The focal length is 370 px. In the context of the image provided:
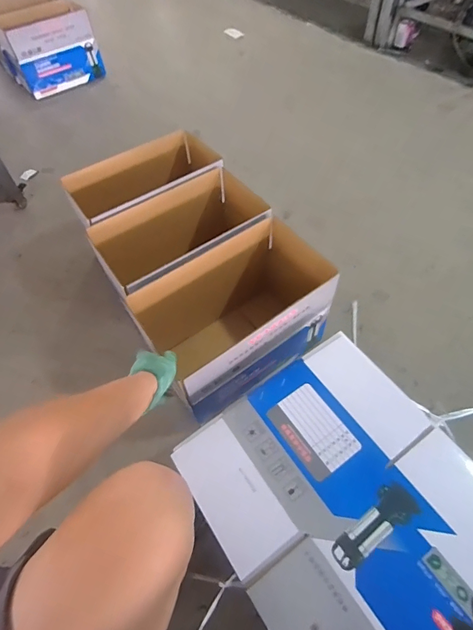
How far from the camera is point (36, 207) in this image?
1.336 meters

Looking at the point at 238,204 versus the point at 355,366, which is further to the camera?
the point at 238,204

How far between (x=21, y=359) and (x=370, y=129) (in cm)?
151.7

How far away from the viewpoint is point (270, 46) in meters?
1.968

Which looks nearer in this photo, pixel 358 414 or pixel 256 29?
pixel 358 414

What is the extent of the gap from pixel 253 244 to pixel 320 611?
702 millimetres

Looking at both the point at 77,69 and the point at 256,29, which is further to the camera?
the point at 256,29

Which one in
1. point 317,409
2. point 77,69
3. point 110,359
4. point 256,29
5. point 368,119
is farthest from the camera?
point 256,29

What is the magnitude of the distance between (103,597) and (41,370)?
829 millimetres

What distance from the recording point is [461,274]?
1075mm

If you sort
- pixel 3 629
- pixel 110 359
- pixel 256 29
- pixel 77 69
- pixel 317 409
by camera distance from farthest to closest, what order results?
pixel 256 29, pixel 77 69, pixel 110 359, pixel 317 409, pixel 3 629

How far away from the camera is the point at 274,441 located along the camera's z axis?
636mm

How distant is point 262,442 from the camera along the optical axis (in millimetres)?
637

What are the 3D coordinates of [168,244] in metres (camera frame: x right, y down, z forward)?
(-0.194, -0.204, 1.059)

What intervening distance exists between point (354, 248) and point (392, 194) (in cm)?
20.7

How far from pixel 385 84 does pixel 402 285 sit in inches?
42.63

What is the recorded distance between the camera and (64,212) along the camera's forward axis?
1.306 m

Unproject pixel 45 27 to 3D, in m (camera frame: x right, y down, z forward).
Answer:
(-0.834, -1.261, 1.616)

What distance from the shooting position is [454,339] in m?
1.031

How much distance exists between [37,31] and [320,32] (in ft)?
4.623

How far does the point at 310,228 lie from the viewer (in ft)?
4.520

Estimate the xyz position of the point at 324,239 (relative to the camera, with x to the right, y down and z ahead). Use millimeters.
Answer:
(323, -278, 1351)

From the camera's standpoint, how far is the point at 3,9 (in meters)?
1.741
